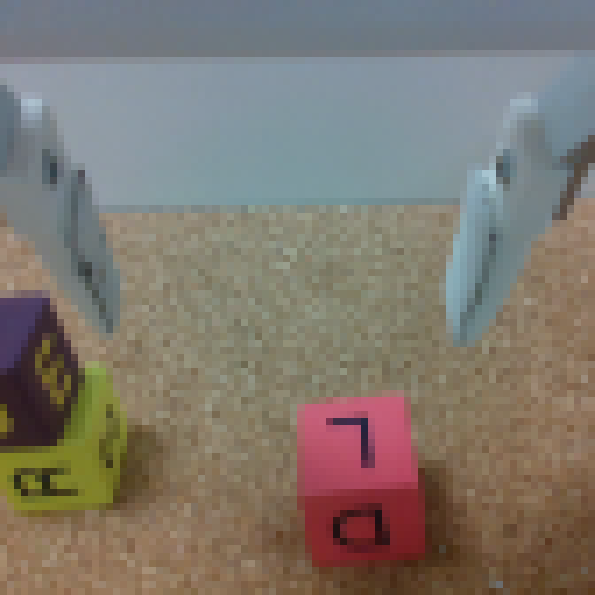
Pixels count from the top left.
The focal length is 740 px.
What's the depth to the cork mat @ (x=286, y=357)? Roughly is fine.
29 cm
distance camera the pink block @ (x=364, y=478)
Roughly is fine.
21 cm
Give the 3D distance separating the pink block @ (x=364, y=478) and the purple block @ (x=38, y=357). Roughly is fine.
10 cm
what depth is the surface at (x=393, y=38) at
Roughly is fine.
37 cm
